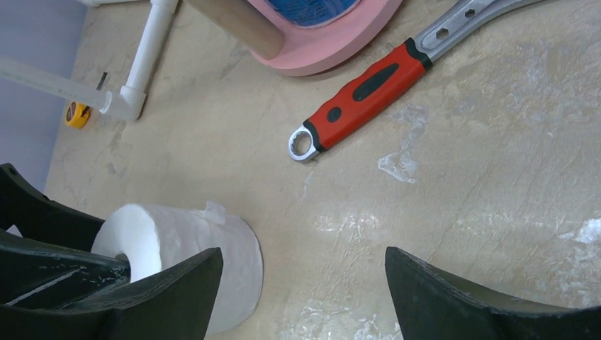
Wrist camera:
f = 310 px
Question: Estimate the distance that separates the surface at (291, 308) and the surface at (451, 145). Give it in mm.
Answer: roughly 180 mm

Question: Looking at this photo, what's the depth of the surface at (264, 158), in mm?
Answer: 306 mm from the camera.

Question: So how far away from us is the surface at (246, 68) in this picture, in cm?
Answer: It's about 34.9 cm away.

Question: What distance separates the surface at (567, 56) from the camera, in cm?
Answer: Somewhere near 18.3 cm.

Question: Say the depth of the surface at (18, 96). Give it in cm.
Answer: Depth: 63.2 cm.

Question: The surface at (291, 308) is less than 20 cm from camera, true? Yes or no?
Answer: No

